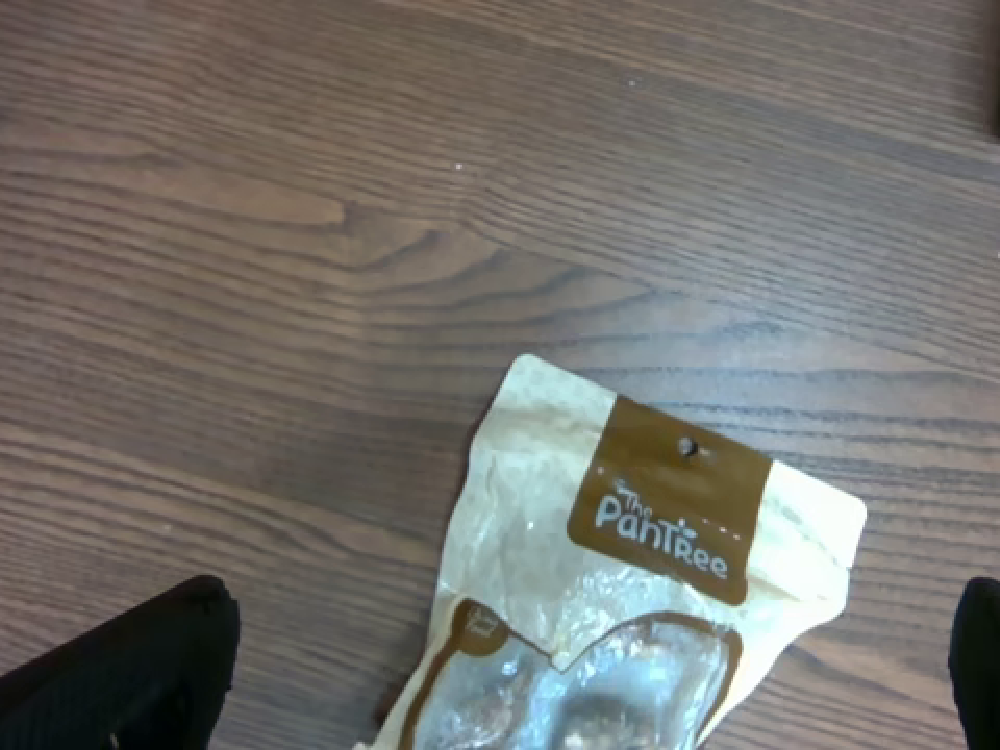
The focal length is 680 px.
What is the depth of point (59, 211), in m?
0.281
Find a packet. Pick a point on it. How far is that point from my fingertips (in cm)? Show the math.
Where the fingertips would meet: at (579, 617), depth ≈ 9.5 cm
Packet: at (646, 561), depth ≈ 26.6 cm
Forward = object depth − fingertip depth = 26.6 − 9.5 = 17.1 cm
Right of the fingertips ≈ 2.5 cm
Down from the fingertips ≈ 3.8 cm
Straight-line distance = √(forward² + right² + down²) = √(17.1² + 2.5² + 3.8²) = 17.7 cm
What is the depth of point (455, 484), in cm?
27.8
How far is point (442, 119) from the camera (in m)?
0.288
